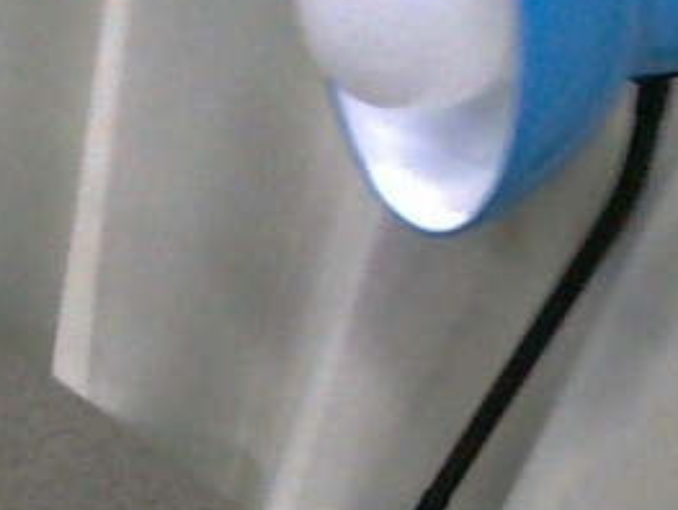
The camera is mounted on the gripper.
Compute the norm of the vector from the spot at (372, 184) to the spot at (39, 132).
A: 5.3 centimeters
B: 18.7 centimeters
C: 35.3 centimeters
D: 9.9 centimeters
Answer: C: 35.3 centimeters
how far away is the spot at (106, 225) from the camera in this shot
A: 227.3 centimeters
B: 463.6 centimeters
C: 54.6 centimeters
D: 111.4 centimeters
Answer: C: 54.6 centimeters
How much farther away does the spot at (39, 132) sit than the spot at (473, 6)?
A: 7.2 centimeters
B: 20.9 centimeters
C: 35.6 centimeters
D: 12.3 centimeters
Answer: C: 35.6 centimeters
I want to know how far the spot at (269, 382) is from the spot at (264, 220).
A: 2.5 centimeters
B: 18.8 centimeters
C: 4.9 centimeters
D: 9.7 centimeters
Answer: D: 9.7 centimeters
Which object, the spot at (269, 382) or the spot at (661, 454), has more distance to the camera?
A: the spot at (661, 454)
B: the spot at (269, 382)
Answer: B: the spot at (269, 382)
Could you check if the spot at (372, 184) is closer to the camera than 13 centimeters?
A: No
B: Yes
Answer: A: No
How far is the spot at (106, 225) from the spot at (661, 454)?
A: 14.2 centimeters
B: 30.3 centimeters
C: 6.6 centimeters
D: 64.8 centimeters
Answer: B: 30.3 centimeters
